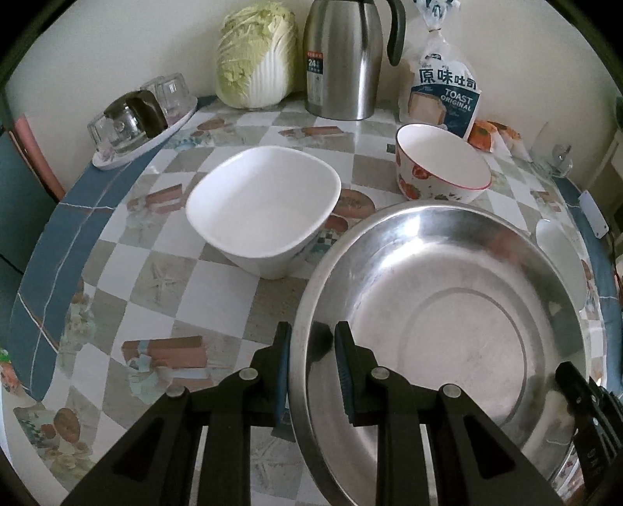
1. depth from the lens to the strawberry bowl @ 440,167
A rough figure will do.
roughly 25 cm
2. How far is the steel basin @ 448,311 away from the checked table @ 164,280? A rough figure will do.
roughly 25 cm
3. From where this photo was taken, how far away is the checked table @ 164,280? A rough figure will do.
roughly 20 cm
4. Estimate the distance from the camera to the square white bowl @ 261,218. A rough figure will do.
roughly 23 cm
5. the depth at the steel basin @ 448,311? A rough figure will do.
roughly 15 cm
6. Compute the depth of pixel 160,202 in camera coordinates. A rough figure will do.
roughly 25 cm
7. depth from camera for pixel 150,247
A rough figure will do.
roughly 22 cm
